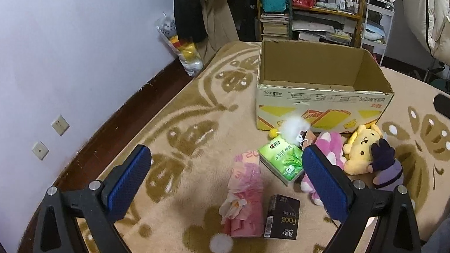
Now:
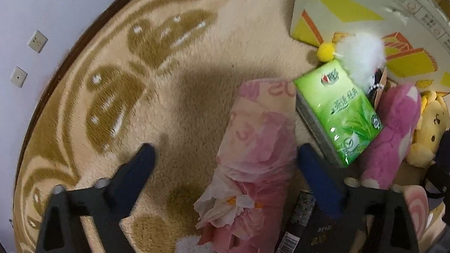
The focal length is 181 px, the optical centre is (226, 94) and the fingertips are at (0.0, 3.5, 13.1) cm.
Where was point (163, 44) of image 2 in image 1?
[190, 142]
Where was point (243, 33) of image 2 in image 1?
[233, 131]
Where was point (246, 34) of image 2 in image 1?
[235, 131]
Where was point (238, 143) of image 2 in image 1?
[236, 179]
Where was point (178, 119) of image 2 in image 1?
[206, 176]
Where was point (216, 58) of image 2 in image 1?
[221, 146]
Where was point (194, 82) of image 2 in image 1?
[212, 158]
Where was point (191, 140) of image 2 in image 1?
[214, 185]
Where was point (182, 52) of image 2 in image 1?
[203, 145]
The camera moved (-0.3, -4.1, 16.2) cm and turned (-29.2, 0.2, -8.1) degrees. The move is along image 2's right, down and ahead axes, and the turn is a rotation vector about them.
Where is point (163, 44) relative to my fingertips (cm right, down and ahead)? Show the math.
Same point in image 1: (190, 142)
Lens distortion: too large to triangulate
Depth ~ 18.4 cm
Right of the camera ~ -7.0 cm
Down from the camera ~ -5.5 cm
From the fingertips = (right, down, depth) - fingertips = (-7.0, -5.5, 18.4) - (0.0, 3.5, 13.1) = (-7.0, -9.0, 5.3) cm
Would the fingertips close on that exact spot? no
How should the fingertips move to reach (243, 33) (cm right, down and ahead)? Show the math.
Same point in image 1: (233, 131)
Lens distortion: small
Without the rotation = (233, 131) rotated by (29.2, -0.2, 8.1) degrees = (234, 37)
Parallax in x = 234 - 243 = -9 px, too small to triangulate
Depth ~ 16.3 cm
Right of the camera ~ 1.6 cm
Down from the camera ~ -5.8 cm
From the fingertips = (right, down, depth) - fingertips = (1.6, -5.8, 16.3) - (0.0, 3.5, 13.1) = (1.6, -9.3, 3.2) cm
Would the fingertips close on that exact spot? no
